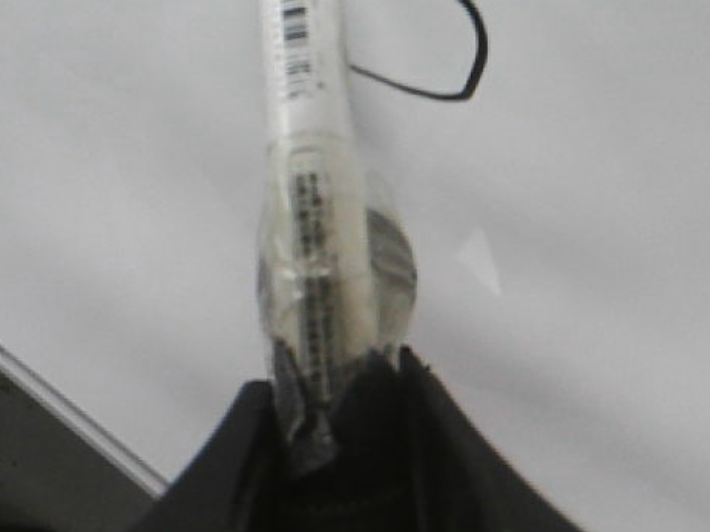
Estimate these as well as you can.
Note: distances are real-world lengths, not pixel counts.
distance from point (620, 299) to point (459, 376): 5.7 cm
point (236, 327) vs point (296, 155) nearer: Point (296, 155)
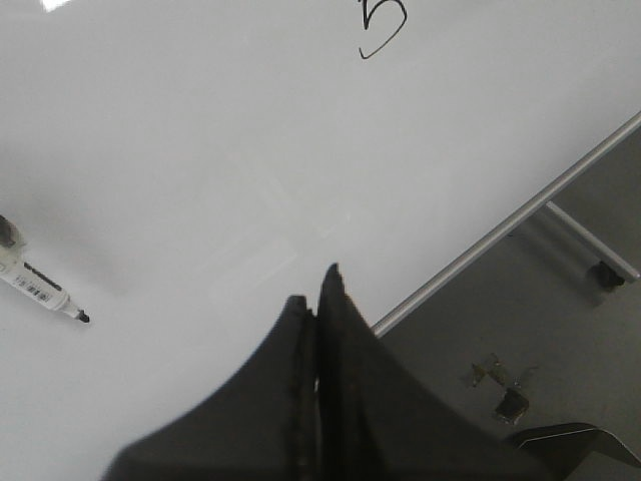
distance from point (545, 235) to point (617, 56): 80.6 cm
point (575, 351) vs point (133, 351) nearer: Point (133, 351)
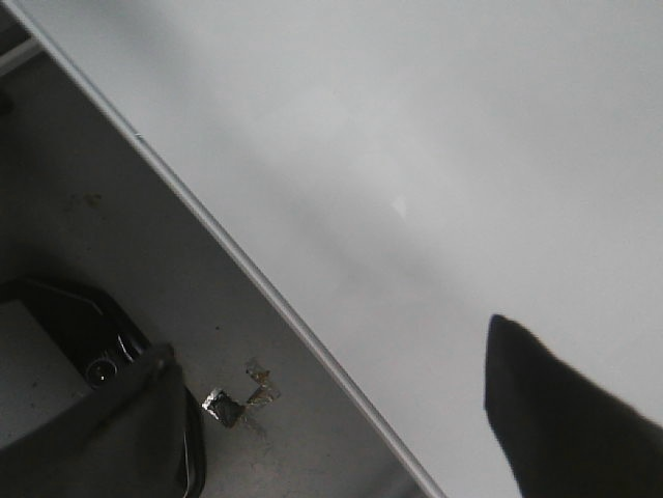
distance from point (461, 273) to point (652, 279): 10.2 cm
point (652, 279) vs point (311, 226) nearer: Point (652, 279)
